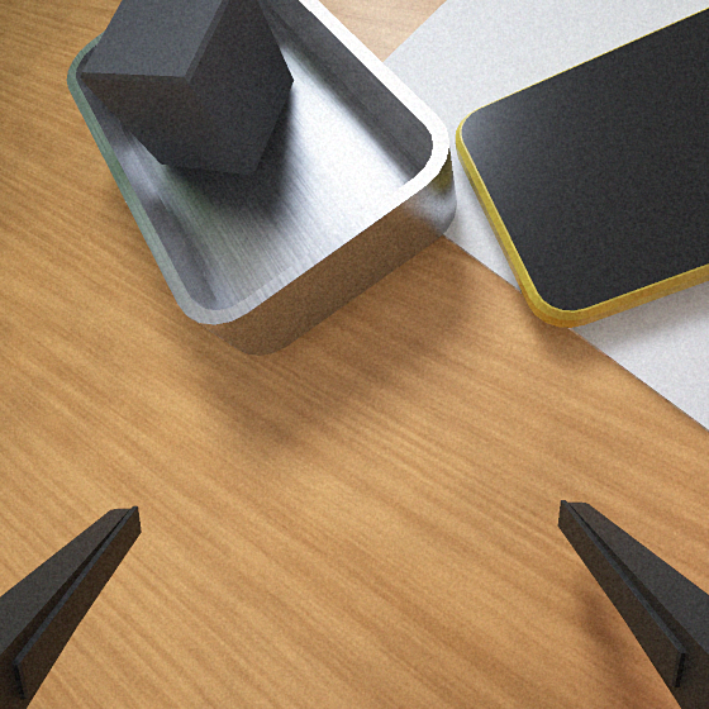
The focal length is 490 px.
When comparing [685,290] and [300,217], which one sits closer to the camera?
[685,290]

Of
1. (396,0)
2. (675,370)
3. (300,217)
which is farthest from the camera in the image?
(396,0)

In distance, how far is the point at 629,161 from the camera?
0.425 feet

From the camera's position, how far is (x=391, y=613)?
120 millimetres

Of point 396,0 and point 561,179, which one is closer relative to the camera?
point 561,179

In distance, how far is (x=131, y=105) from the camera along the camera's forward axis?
6.01 inches

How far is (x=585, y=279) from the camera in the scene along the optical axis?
12.3cm

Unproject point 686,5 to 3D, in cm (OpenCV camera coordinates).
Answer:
(10.1, -10.6, 14.9)

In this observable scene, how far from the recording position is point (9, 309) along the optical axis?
18.9 centimetres

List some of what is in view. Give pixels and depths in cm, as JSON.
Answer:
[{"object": "tray", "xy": [291, 190], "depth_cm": 16.4}, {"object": "cube", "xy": [193, 80], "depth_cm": 13.5}]

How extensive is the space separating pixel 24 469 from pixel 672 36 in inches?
9.35

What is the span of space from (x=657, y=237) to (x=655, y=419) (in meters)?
0.04

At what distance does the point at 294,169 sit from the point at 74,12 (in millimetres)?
176

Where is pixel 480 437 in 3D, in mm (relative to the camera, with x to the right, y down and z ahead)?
(33, 21, 127)

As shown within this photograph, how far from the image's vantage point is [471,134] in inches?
5.72

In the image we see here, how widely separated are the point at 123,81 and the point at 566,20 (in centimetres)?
14.0

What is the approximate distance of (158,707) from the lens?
127 mm

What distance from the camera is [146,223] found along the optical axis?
14.5 cm
